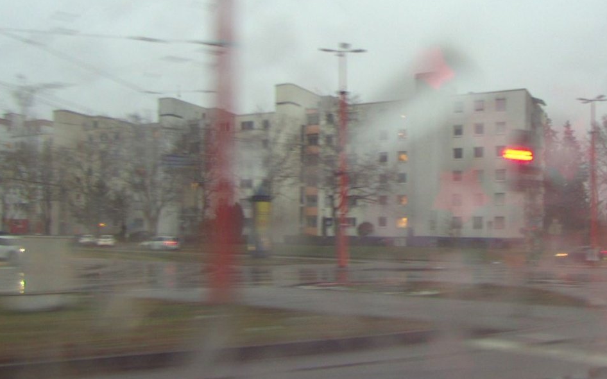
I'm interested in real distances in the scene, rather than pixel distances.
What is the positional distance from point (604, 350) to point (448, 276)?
11.3 m

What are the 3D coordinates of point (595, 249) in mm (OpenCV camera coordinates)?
(22675, 4415, 47892)

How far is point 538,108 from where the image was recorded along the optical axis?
77568 mm

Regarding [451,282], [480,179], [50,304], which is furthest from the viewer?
[480,179]

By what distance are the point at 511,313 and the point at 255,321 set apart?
18.1 feet

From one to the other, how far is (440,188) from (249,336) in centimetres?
7276

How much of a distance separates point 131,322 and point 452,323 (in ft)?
15.8

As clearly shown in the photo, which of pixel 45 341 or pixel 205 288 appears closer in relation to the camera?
pixel 45 341

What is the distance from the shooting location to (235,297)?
13489 millimetres

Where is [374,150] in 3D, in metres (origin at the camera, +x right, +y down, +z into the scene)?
(7.75, -4.04, 68.67)

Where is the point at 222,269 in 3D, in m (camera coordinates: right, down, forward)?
(-1.66, 1.61, 13.14)

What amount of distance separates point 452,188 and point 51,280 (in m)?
70.2

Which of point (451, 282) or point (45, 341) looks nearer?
point (45, 341)

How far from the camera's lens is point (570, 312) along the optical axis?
12211 mm

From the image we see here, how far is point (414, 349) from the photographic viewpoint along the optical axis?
27.3ft

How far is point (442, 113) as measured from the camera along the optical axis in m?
79.4

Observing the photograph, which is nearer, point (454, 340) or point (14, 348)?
point (14, 348)

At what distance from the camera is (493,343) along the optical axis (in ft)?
28.1

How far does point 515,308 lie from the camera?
12004 millimetres

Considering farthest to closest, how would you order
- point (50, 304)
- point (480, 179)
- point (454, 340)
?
point (480, 179), point (50, 304), point (454, 340)

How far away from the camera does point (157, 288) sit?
60.7ft

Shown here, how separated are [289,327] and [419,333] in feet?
6.22

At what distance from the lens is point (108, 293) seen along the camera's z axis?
635 inches
